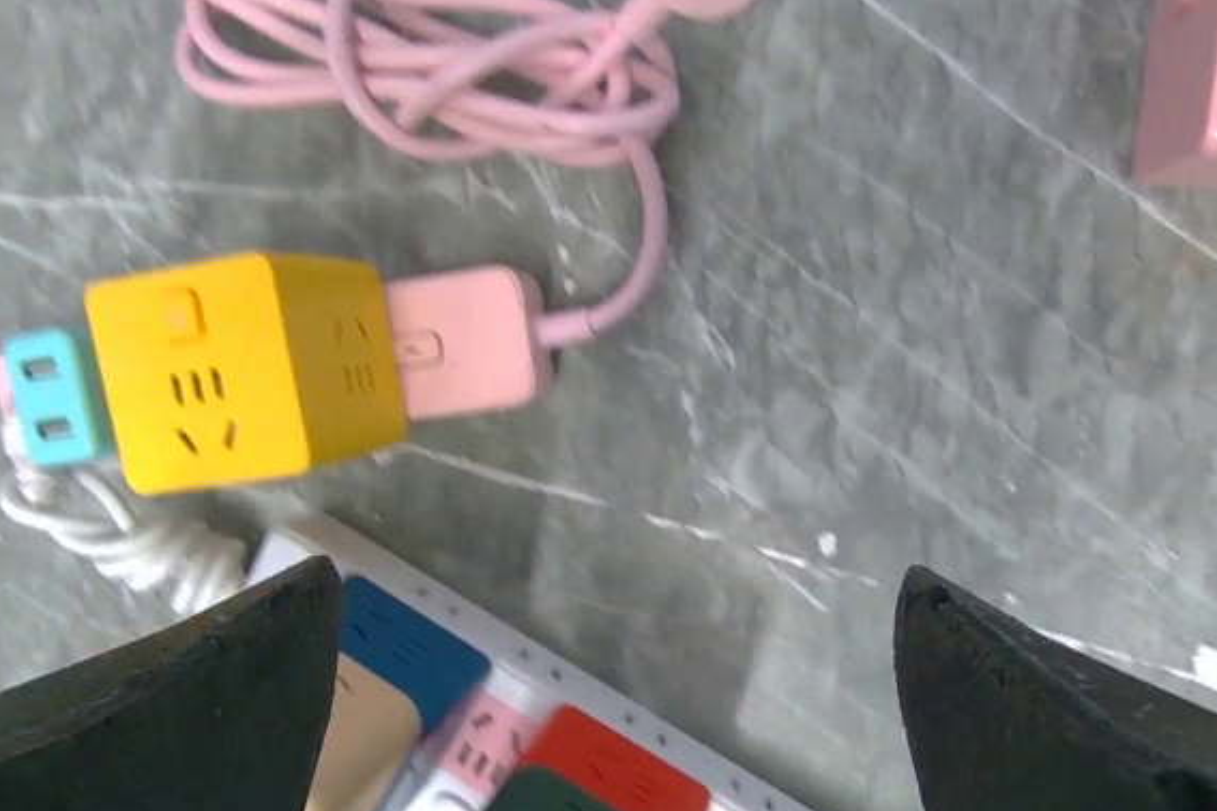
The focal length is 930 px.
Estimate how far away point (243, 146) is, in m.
0.33
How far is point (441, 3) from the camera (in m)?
0.28
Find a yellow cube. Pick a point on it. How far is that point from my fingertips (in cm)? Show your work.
Where the fingertips would meet: at (609, 591), depth ≈ 14.9 cm
Yellow cube: at (243, 337), depth ≈ 24.3 cm
Ahead = object depth - fingertip depth = 24.3 - 14.9 = 9.4 cm
Right of the fingertips ≈ -10.1 cm
Down from the fingertips ≈ -5.5 cm
Distance = sqrt(ahead^2 + right^2 + down^2) = sqrt(9.4^2 + (-10.1)^2 + (-5.5)^2) = 14.9 cm
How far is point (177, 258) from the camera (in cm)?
33.9
